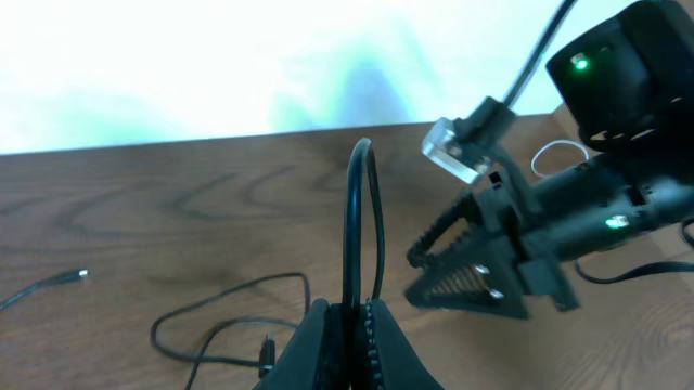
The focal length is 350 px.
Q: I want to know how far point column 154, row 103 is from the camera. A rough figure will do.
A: about 426 mm
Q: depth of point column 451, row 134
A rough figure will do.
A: about 214 mm
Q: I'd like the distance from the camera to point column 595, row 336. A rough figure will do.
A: about 559 mm
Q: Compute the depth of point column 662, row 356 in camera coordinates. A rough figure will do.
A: about 582 mm
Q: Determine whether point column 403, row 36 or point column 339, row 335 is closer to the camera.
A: point column 339, row 335
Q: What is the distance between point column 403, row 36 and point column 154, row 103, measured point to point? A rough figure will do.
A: about 337 mm
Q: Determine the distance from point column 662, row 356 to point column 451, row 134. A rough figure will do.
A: about 663 mm
